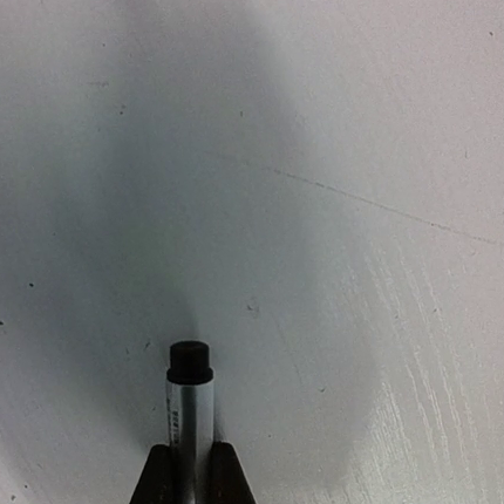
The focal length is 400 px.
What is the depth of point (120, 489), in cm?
10.1
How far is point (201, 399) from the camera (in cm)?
8.6
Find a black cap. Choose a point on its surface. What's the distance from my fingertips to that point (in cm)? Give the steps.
Where the fingertips would meet: pixel (203, 457), depth ≈ 9.4 cm
Black cap: pixel (188, 354), depth ≈ 8.9 cm
Forward = object depth − fingertip depth = 8.9 − 9.4 = -0.5 cm
Right of the fingertips ≈ -0.4 cm
Down from the fingertips ≈ -2.9 cm
Total distance = √(forward² + right² + down²) = √((-0.5)² + (-0.4)² + (-2.9)²) = 3.0 cm
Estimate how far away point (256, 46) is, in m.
0.087
